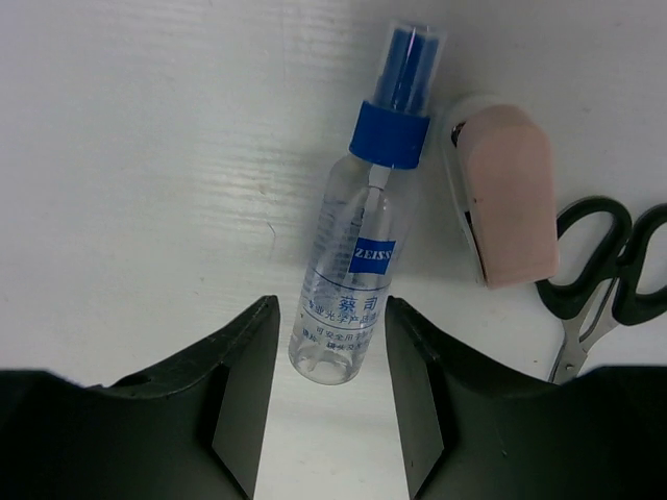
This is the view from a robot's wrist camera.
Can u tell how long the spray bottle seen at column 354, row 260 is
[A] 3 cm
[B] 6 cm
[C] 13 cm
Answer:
C
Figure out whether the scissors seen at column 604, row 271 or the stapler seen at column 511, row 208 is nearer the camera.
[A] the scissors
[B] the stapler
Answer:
B
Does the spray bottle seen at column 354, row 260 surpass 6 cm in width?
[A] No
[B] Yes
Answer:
A
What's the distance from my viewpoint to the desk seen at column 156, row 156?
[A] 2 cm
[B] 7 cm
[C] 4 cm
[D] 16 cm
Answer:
D
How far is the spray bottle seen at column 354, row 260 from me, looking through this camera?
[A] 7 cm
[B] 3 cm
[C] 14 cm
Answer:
C
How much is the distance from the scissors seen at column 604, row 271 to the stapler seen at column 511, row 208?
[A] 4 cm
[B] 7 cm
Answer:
B
